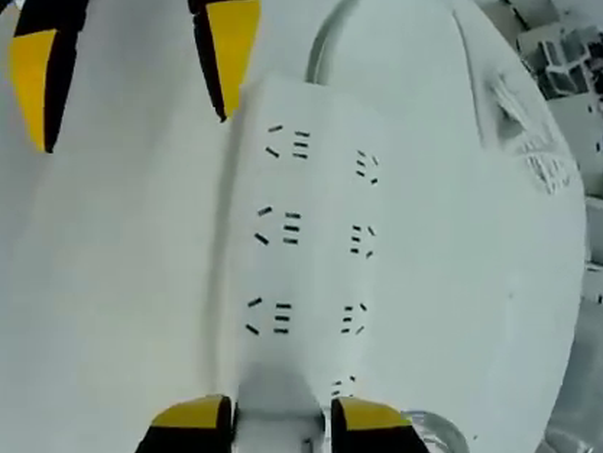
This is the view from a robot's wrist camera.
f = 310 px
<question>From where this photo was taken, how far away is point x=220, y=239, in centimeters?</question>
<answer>17.2</answer>
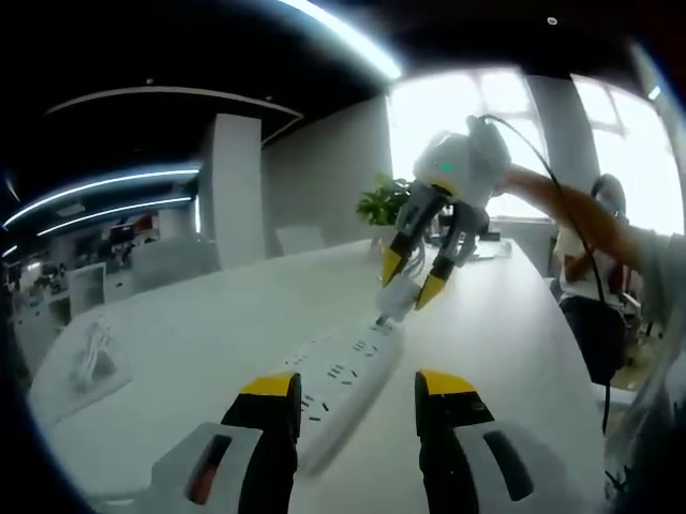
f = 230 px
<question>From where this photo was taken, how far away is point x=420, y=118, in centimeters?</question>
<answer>192.0</answer>
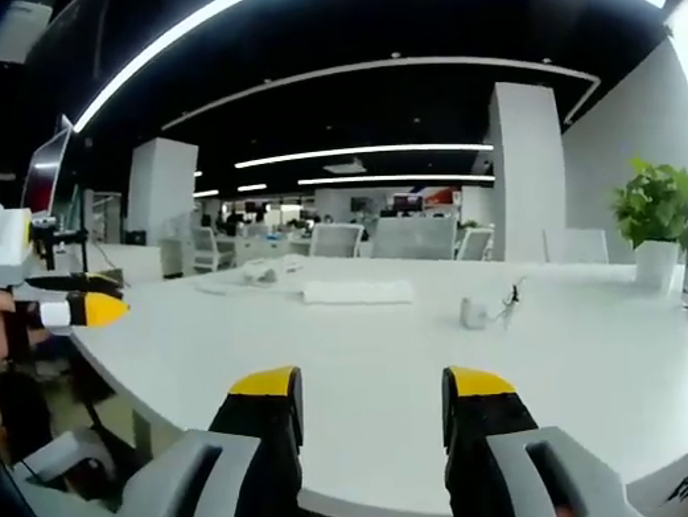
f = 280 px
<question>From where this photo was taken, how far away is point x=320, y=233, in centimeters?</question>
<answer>213.8</answer>
